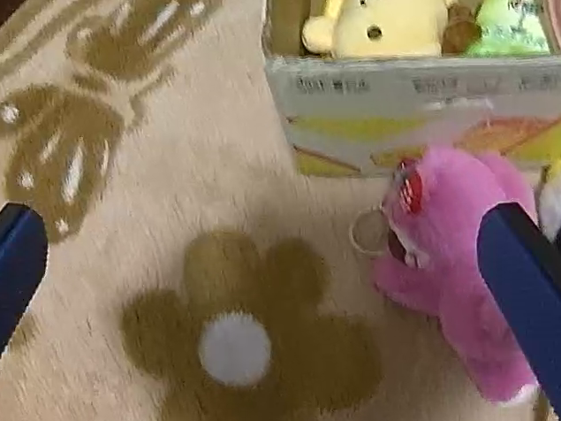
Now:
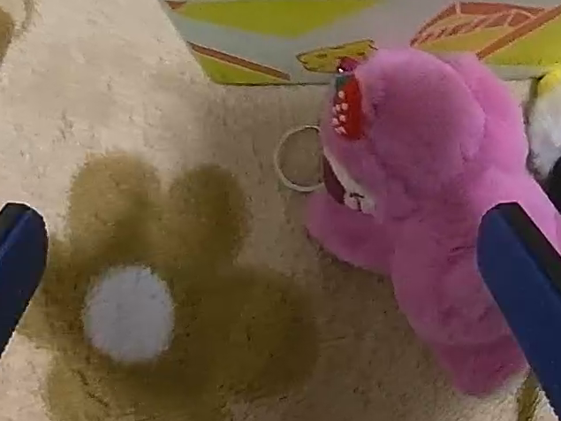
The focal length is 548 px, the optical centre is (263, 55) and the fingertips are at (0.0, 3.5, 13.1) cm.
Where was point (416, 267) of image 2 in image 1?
[458, 305]
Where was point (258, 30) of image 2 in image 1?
[346, 138]
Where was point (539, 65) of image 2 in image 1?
[547, 158]
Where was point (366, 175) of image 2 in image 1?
[423, 240]
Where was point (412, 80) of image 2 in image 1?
[455, 173]
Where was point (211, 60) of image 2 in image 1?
[306, 158]
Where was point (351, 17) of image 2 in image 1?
[413, 129]
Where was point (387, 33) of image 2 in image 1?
[437, 138]
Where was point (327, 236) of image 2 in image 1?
[390, 287]
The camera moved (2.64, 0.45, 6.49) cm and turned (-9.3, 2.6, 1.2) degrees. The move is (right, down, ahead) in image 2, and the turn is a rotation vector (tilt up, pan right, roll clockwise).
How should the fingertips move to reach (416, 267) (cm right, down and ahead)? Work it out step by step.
Match in image 1: (458, 305)
Lens distortion: too large to triangulate
Depth ~ 14.0 cm
Right of the camera ~ 4.3 cm
Down from the camera ~ 5.9 cm
From the fingertips = (right, down, depth) - fingertips = (4.3, 5.9, 14.0) - (0.0, 3.5, 13.1) = (4.3, 2.4, 0.9) cm
Would the fingertips close on that exact spot? no
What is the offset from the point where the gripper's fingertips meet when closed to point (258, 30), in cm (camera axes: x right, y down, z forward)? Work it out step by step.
Match in image 1: (346, 138)
Lens distortion: small
Corrected for the turn = (346, 138) rotated by (9.3, -2.6, -1.2) degrees = (321, 47)
Shift in x = 321 - 258 = 63 px
Pixels from centre = 321 - 263 = 58 px
Depth = (focal length * move right - pixels from centre * move ahead) / shift = (548 * 2.64 - 58 * 6.49) / 63 = (1446.72 - 376.42) / 63 = 1070.3 / 63 = 17.0 cm
Right of the camera = (x - centre x) * depth / focal length = (258 - 263) * 17.0 / 548 = -0.2 cm
Down from the camera = (y - centre y) * depth / focal length = (30 - 55) * 17.0 / 548 = -0.8 cm
From the fingertips = (right, down, depth) - fingertips = (-0.2, -0.8, 17.0) - (0.0, 3.5, 13.1) = (-0.2, -4.3, 3.9) cm
Would the fingertips close on that exact spot? no
